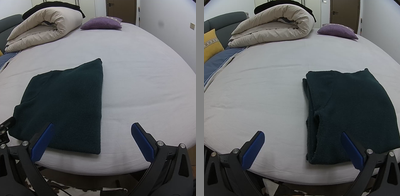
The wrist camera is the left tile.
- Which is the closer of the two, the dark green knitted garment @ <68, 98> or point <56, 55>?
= dark green knitted garment @ <68, 98>
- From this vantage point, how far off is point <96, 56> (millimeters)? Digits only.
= 417
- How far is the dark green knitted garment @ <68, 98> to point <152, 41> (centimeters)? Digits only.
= 81.0
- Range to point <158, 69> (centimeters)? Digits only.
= 35.2
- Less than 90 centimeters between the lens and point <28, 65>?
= Yes.
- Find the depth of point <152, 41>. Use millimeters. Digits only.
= 582
